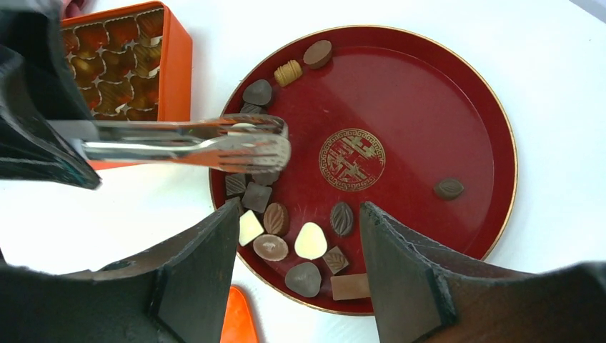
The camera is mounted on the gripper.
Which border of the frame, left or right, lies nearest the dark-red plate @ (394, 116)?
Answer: right
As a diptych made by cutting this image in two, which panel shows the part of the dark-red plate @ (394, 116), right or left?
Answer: right
